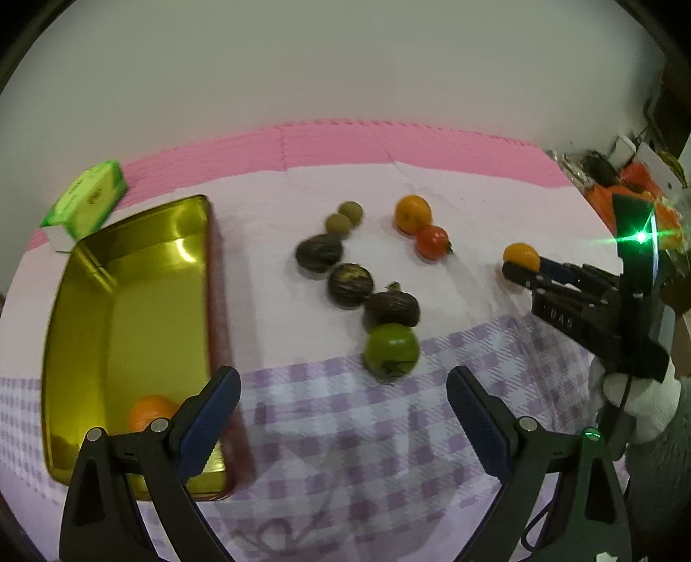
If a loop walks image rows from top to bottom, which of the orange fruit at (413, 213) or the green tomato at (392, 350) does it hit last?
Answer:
The green tomato.
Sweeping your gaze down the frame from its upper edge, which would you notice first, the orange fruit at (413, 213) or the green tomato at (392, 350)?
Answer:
The orange fruit.
